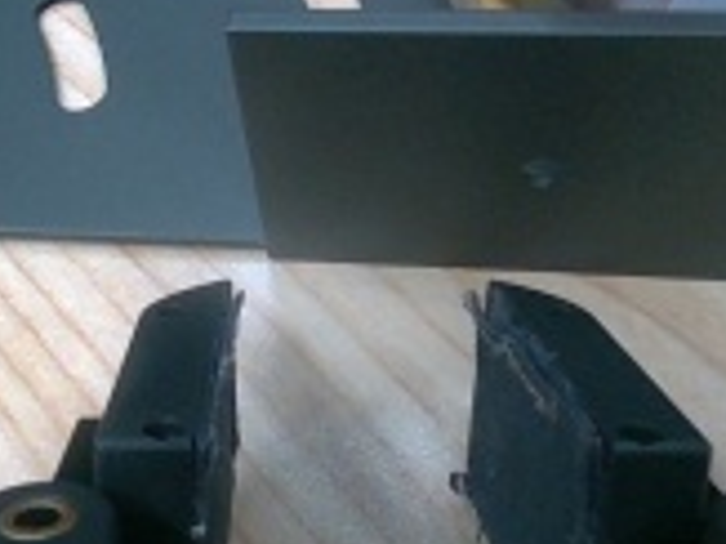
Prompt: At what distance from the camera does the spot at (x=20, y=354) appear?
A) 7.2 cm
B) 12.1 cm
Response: B

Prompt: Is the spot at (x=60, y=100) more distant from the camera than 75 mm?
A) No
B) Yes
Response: B

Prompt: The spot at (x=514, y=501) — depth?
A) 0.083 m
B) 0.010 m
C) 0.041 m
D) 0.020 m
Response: A

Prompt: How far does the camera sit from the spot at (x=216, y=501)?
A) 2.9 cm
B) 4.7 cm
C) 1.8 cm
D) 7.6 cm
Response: D

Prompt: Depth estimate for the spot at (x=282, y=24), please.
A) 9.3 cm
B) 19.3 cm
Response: A

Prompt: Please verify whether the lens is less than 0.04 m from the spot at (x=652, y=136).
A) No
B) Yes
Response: A

